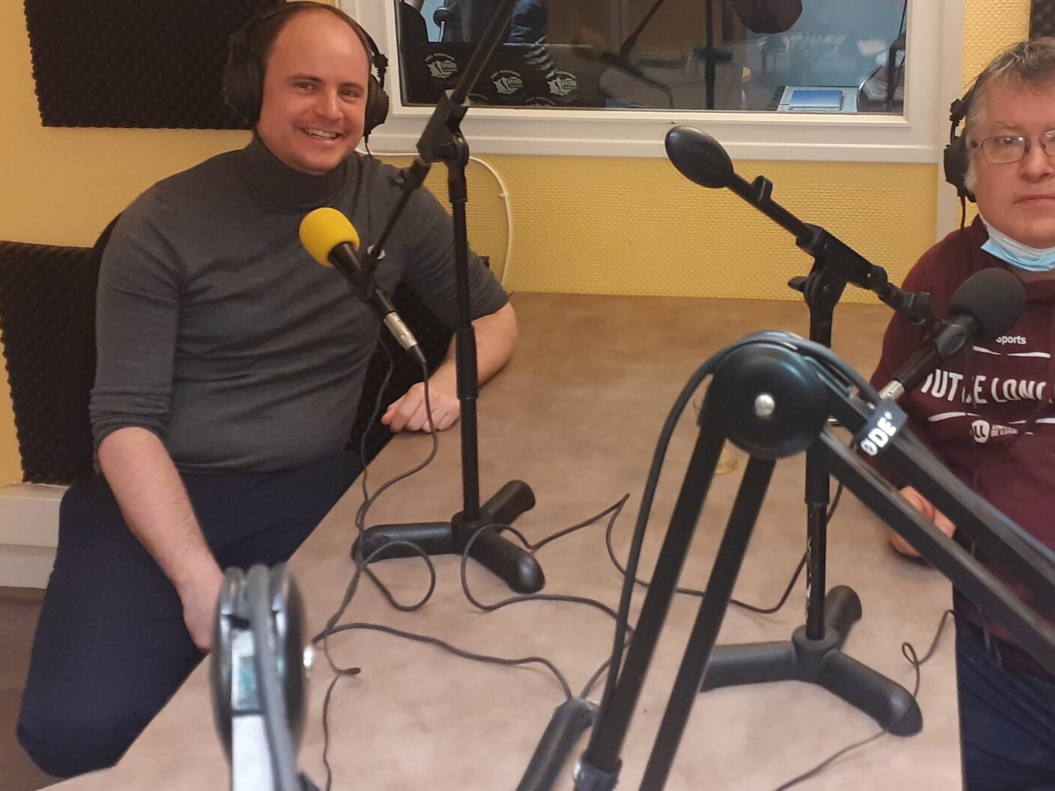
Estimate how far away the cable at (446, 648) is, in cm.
158.6
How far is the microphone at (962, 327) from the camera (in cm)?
151.0
